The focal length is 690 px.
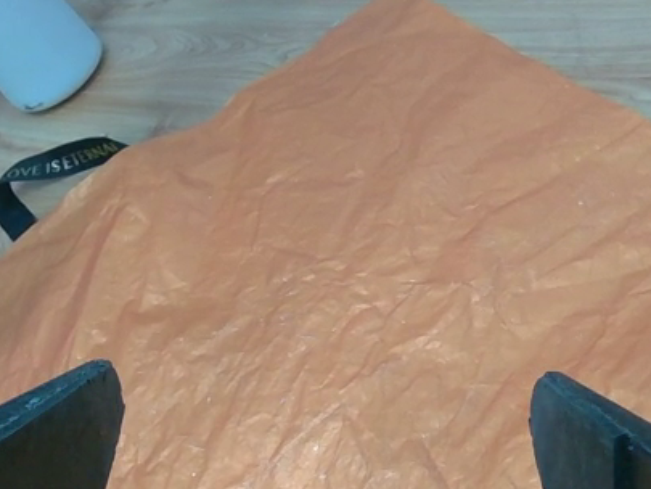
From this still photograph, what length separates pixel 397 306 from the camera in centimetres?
34.6

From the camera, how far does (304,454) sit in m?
0.316

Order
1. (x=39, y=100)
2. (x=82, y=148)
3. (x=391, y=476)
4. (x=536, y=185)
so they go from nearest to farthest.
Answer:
(x=391, y=476) → (x=536, y=185) → (x=82, y=148) → (x=39, y=100)

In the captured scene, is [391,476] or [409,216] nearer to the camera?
[391,476]

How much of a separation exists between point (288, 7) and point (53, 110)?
0.779 ft

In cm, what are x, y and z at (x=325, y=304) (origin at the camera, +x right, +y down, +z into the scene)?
(0.0, 3.2, 36.6)

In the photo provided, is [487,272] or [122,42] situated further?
[122,42]

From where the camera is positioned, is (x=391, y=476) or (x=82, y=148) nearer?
(x=391, y=476)

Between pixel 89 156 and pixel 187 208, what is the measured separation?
0.460 feet

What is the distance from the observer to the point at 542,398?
13.4 cm

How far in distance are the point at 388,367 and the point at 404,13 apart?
287 mm

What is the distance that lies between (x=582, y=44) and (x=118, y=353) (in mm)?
328

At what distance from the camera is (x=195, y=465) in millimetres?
337

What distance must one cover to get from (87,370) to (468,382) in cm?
20.3

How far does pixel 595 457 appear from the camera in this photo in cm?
10.3

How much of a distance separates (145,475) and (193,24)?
0.424 meters

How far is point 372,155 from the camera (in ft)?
1.398

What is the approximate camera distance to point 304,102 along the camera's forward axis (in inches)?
19.09

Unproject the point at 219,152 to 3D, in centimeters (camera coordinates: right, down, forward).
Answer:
(-7.3, -6.3, 48.8)

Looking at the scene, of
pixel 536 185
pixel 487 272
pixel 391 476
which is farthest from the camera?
pixel 536 185

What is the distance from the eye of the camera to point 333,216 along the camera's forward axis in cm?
40.6

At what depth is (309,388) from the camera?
0.337 metres

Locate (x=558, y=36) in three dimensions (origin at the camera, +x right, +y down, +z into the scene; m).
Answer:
(0.142, -0.126, 0.425)
